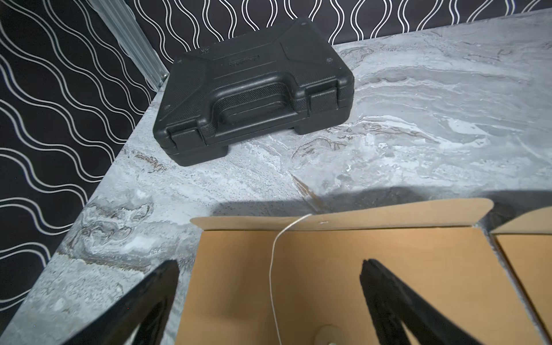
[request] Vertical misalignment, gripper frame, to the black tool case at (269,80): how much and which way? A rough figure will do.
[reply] 3 in up.
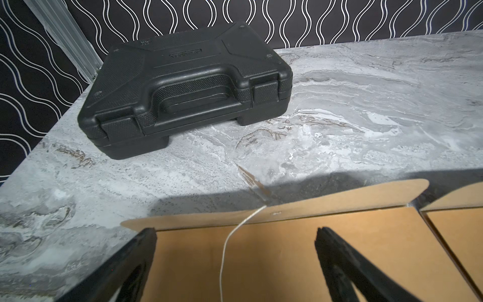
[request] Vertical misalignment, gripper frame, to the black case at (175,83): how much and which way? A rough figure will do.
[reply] 2 in up.
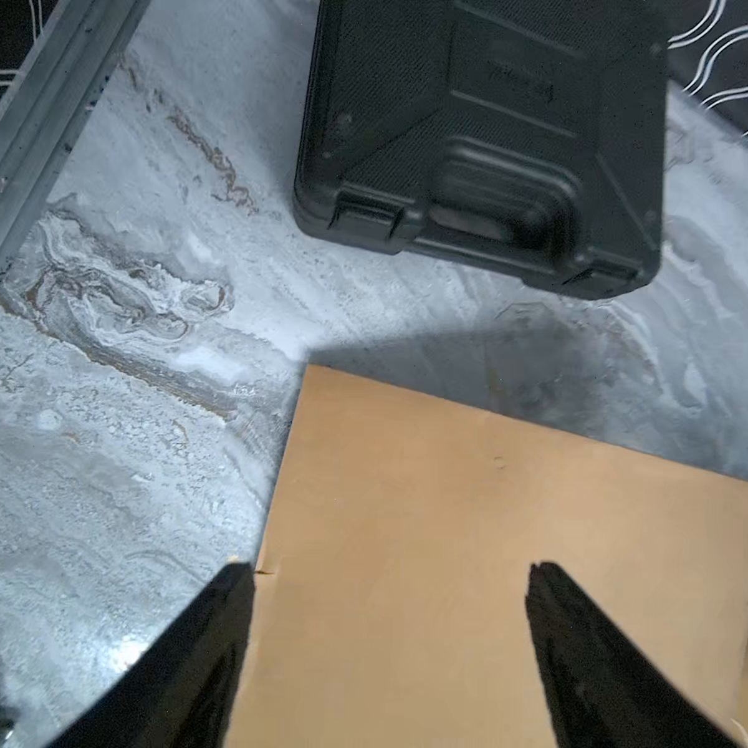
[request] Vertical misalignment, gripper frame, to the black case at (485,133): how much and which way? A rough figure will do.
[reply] 3 in up.
